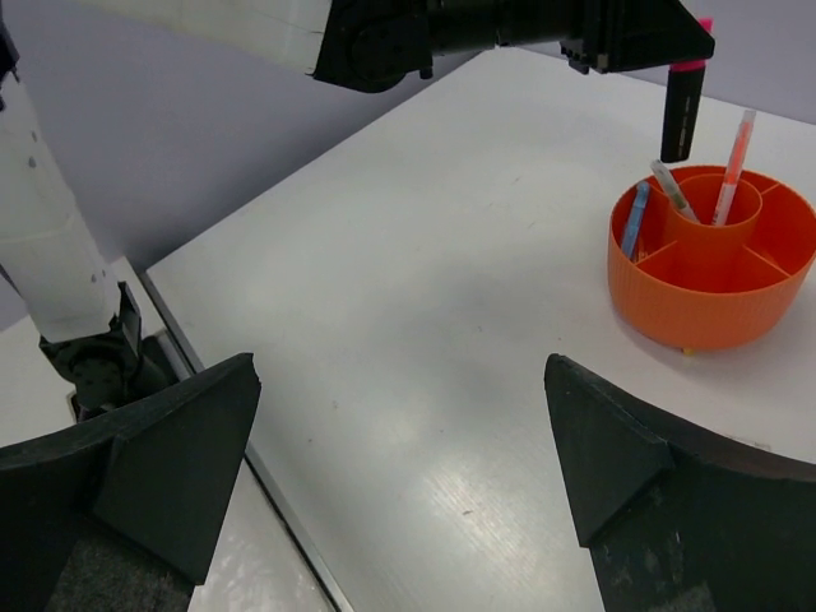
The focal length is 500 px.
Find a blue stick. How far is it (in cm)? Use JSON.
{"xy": [634, 217], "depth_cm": 43.3}
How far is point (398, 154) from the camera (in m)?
0.729
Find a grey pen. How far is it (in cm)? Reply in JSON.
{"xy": [670, 179], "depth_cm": 36.2}
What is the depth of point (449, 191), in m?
0.646
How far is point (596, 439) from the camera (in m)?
0.106
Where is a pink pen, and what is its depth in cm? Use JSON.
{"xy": [729, 167], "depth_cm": 37.6}
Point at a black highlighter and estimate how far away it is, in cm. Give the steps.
Position in the image: (678, 107)
Opposite edges: (672, 162), (688, 63)
Size in pixels = sqrt((688 - 672)^2 + (162 - 63)^2) = 100 px
Actual size: about 7.5 cm
Distance = focal length * actual size / size in pixels = 500 * 7.5 / 100 = 37.5 cm
